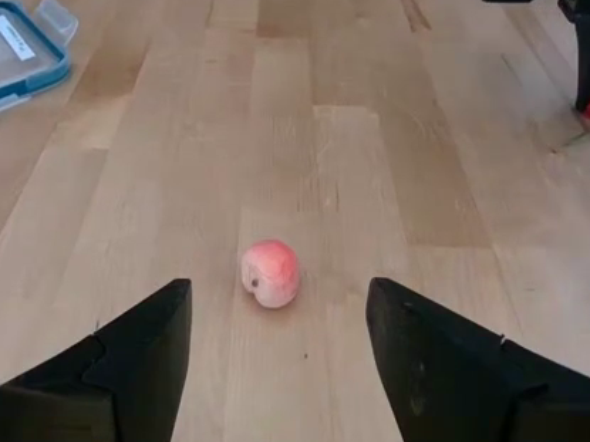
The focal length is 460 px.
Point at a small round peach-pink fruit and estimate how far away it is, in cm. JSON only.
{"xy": [270, 272], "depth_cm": 22.0}
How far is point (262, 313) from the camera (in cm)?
23.0
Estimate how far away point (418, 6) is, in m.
0.447
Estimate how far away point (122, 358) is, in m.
0.068
